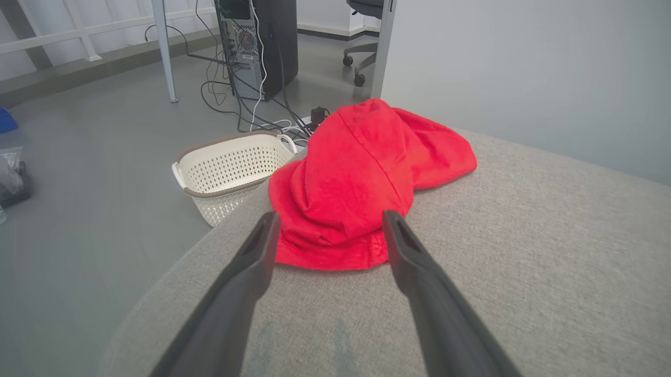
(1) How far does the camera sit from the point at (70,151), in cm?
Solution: 96.4 centimeters
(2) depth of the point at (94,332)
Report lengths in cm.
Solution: 49.0 centimeters
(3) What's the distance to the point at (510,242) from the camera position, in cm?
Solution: 20.5 centimeters
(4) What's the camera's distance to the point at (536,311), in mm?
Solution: 165 millimeters
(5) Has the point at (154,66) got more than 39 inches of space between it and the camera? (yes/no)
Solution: yes
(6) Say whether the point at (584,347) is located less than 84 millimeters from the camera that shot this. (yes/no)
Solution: no
